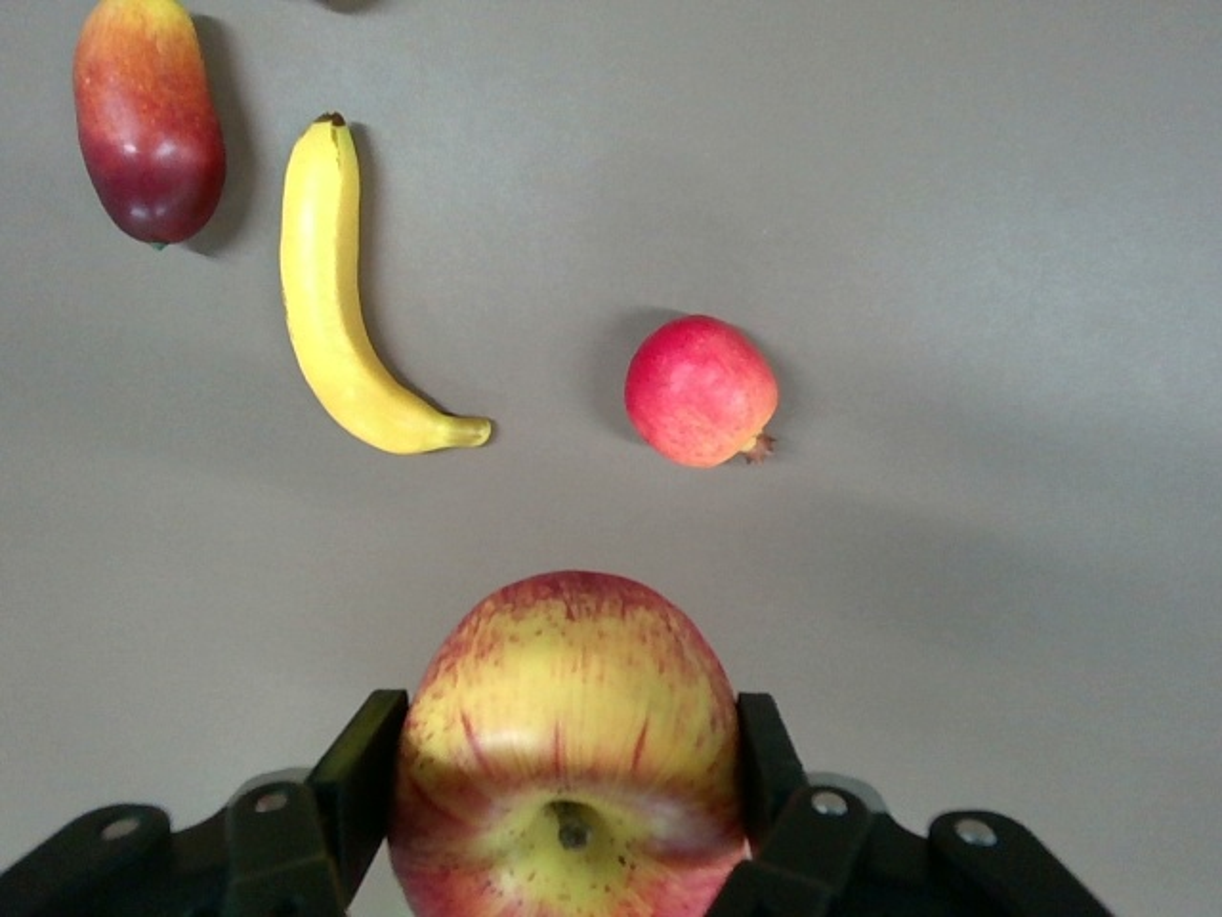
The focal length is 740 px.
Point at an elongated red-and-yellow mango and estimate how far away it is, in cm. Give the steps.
Position in the image: (146, 119)
Opposite edges: (79, 137), (214, 103)
Apparent size = √((214 − 79)² + (137 − 103)²) = 139 px
Actual size ≈ 6.6 cm
Depth = focal length × actual size ÷ apparent size = 740 × 6.6 ÷ 139 = 35.1 cm
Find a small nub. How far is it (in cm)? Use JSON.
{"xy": [760, 447], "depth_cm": 39.3}
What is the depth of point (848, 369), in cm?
42.0
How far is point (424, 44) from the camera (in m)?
0.392
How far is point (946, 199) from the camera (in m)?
0.393
